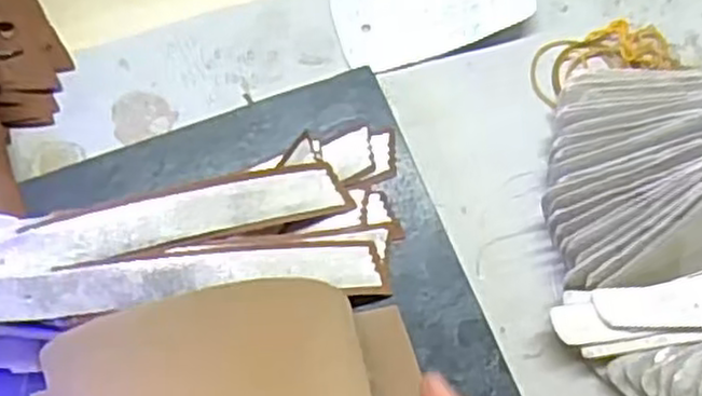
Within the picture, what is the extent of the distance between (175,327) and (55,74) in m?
0.239

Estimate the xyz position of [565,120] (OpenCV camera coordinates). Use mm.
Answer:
(105, -38, 381)

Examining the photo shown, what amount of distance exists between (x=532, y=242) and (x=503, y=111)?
0.071 m

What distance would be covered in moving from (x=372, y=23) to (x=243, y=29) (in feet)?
0.225

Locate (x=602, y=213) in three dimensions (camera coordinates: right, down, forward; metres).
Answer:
(0.115, 0.007, 0.355)

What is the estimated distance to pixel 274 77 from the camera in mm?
416

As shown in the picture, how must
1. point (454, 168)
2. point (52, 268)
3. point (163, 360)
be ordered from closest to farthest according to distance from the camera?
point (163, 360)
point (52, 268)
point (454, 168)

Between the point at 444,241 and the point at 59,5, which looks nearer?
the point at 444,241

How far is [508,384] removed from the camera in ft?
1.137

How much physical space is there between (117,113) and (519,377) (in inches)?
9.45

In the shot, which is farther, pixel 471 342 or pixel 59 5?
pixel 59 5

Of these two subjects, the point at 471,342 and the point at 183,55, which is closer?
the point at 471,342

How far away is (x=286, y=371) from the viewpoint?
0.781 feet

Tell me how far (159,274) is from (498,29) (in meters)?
0.216

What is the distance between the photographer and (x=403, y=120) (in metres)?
0.408

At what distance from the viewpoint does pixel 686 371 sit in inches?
13.58

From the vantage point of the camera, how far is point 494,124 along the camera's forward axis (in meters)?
0.407

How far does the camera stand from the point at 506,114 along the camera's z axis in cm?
40.8

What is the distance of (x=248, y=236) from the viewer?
340mm

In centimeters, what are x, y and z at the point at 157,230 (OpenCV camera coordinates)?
(-7.8, 1.3, 32.5)

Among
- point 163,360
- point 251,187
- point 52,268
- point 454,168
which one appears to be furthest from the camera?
point 454,168

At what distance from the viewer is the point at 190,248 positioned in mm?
329

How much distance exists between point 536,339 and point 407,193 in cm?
9.4
